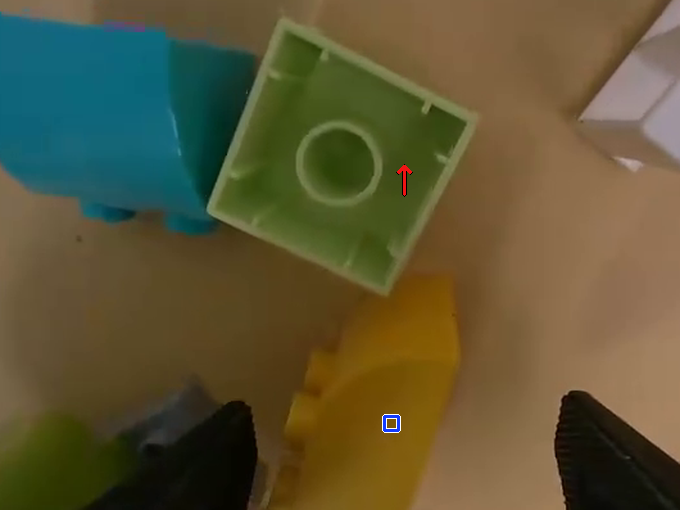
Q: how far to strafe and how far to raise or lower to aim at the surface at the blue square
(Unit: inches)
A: Left 0.1 inches, up 0.4 inches
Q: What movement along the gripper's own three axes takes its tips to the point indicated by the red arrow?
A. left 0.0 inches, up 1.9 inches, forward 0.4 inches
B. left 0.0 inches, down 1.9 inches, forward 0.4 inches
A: A
